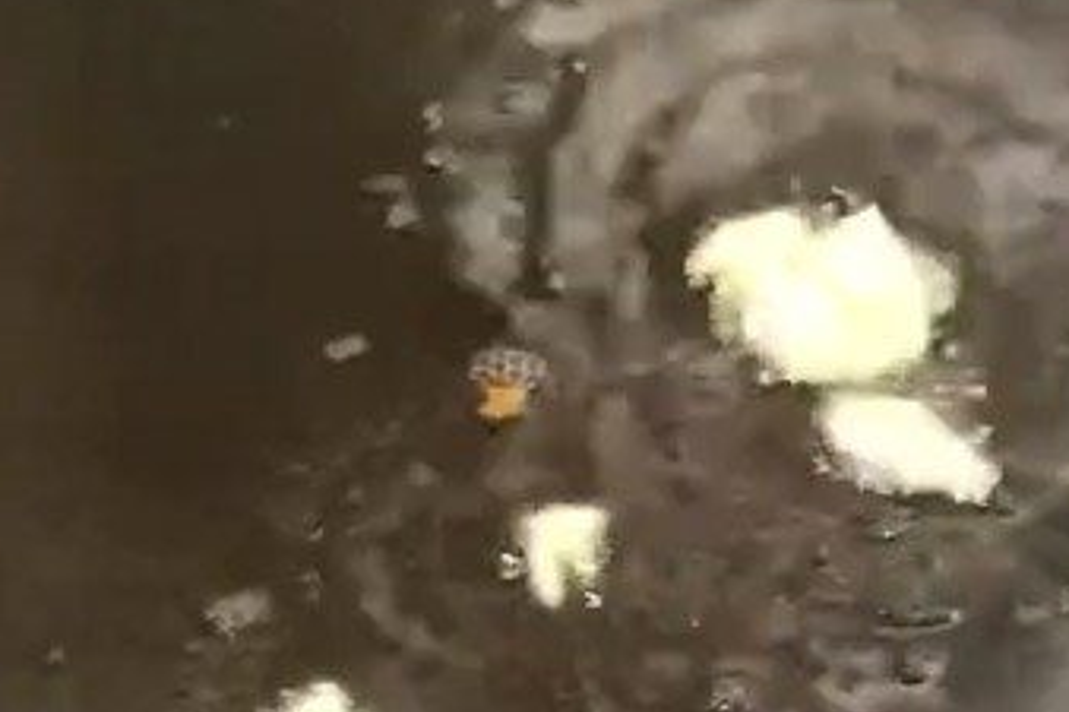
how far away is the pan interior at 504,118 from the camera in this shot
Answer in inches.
In this image, the depth of the pan interior at 504,118 is roughly 19.0 in.

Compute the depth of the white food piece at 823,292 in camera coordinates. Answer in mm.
The white food piece at 823,292 lies at roughly 464 mm from the camera.

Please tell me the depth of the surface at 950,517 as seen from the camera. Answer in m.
The depth of the surface at 950,517 is 0.447 m.

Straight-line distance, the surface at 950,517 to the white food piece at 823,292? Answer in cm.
distance from the surface at 950,517 to the white food piece at 823,292 is roughly 3.0 cm

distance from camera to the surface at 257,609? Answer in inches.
The surface at 257,609 lies at roughly 17.4 in from the camera.

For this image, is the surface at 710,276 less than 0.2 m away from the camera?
No

